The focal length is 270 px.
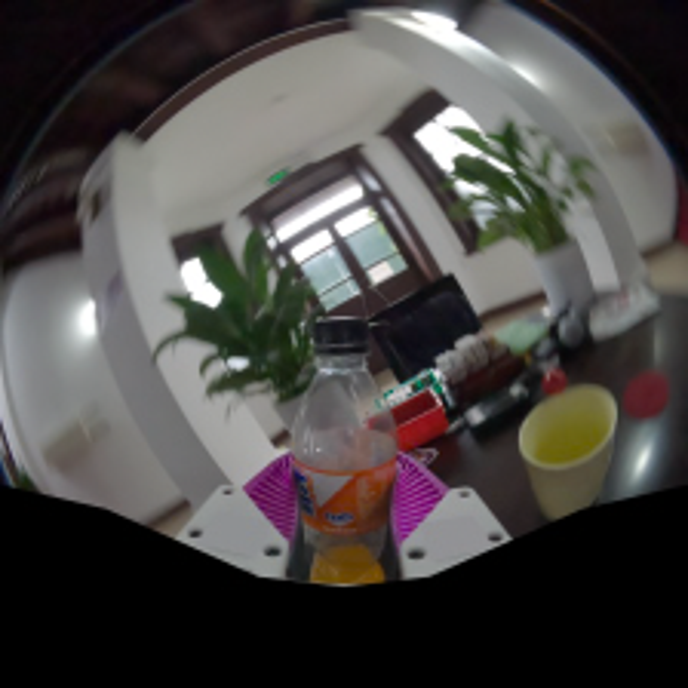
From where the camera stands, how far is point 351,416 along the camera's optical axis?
105mm

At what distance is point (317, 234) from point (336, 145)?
1.47 m

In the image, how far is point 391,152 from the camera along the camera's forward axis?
10.266 feet

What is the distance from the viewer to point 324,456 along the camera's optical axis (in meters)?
0.10

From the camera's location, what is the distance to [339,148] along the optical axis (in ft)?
10.50

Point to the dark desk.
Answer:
(640, 416)

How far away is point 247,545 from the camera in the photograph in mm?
60

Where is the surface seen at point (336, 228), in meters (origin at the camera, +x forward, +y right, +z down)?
(3.559, -0.133, -1.605)

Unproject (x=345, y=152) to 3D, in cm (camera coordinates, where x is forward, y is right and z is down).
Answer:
(317.1, -0.3, -276.2)

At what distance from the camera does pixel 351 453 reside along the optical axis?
0.10m

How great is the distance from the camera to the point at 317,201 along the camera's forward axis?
11.623 feet

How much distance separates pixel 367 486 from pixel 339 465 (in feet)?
0.05

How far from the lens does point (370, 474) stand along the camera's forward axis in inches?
3.92

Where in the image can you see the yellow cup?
(569, 456)

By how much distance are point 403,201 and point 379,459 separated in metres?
3.80
